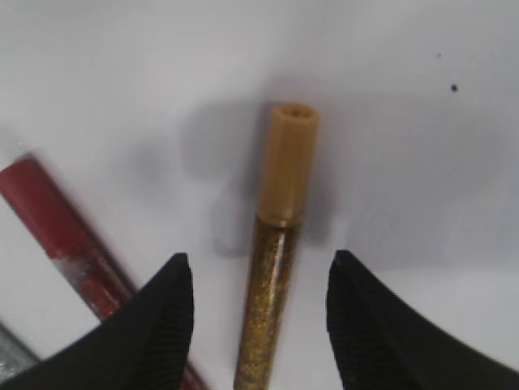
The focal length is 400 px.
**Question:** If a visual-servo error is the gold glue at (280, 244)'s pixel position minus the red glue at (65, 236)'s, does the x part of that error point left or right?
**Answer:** Right

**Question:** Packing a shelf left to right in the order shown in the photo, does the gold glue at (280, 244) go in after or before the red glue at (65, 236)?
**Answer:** After

